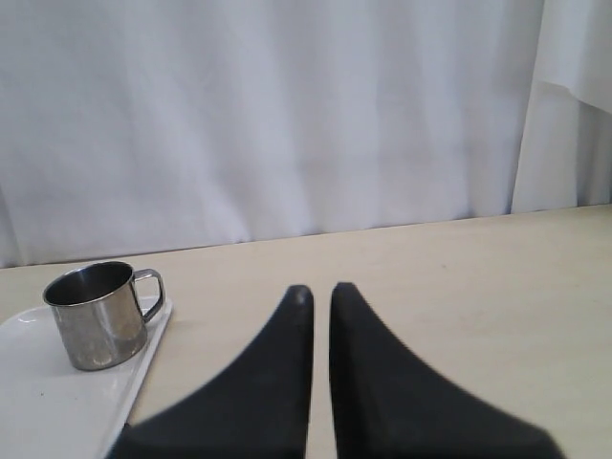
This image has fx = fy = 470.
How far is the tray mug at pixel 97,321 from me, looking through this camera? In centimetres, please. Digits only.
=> 44.6
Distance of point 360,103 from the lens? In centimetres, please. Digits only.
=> 64.3
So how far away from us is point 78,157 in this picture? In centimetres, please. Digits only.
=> 65.4
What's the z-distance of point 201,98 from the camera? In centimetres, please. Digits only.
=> 62.9
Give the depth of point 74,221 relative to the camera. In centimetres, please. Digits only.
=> 69.1
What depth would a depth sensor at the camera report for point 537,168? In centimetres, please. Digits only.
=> 70.2
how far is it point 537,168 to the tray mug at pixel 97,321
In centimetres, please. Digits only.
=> 62.0
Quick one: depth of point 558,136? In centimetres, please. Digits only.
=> 68.3
